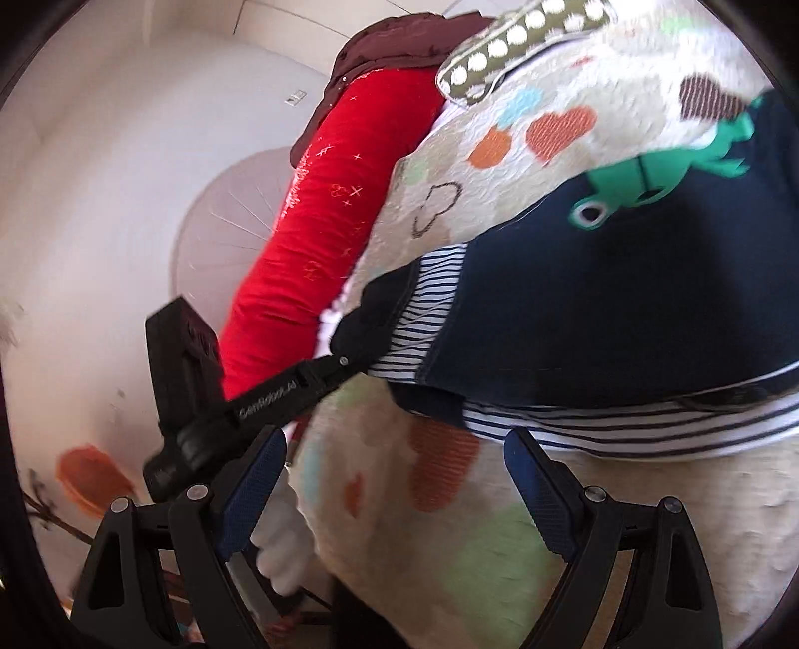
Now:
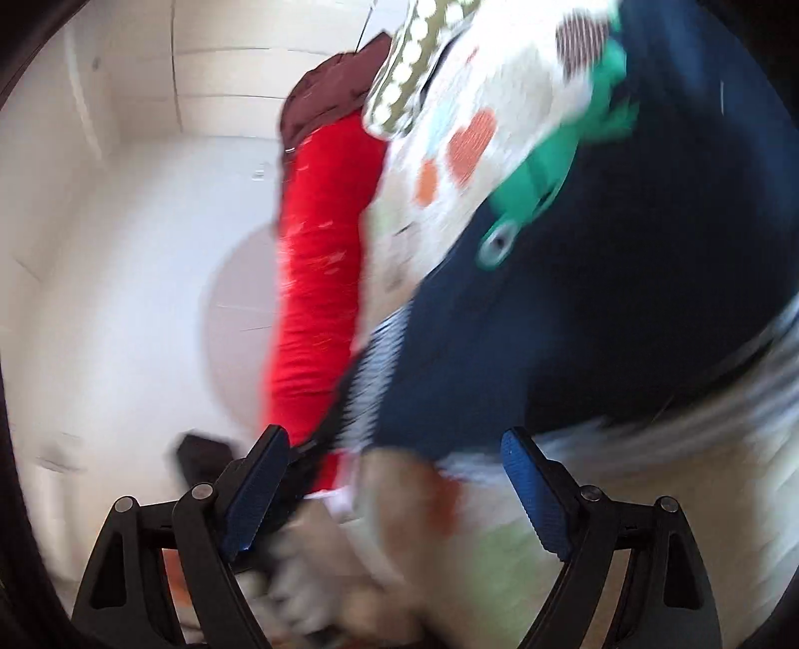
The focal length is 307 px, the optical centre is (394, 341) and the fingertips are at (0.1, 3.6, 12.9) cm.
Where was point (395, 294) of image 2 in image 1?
[421, 241]
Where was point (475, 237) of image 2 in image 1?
[568, 201]
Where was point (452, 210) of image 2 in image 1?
[519, 178]
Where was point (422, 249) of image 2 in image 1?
[467, 206]
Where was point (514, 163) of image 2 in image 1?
[611, 158]
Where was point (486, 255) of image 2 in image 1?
[578, 218]
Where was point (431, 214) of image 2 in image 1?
[488, 177]
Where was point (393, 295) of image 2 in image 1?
[417, 242]
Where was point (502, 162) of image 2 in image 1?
[596, 154]
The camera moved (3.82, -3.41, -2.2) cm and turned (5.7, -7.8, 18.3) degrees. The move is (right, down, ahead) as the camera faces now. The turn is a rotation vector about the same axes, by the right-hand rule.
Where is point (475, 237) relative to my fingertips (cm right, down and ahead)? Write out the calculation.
Same point in image 1: (568, 201)
Lens distortion: too large to triangulate
Depth ≈ 16.3 cm
Right of the camera ≈ 4.6 cm
Down from the camera ≈ -5.9 cm
Offset = (right, down, depth) - fingertips = (4.6, -5.9, 16.3) - (0.1, 3.6, 12.9) = (4.5, -9.5, 3.4) cm
Between the fingers? no
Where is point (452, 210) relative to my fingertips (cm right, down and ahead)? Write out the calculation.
Same point in image 1: (519, 178)
Lens distortion: too large to triangulate
Depth ≈ 21.4 cm
Right of the camera ≈ 4.4 cm
Down from the camera ≈ -9.9 cm
Offset = (right, down, depth) - fingertips = (4.4, -9.9, 21.4) - (0.1, 3.6, 12.9) = (4.3, -13.5, 8.5) cm
Between the fingers? no
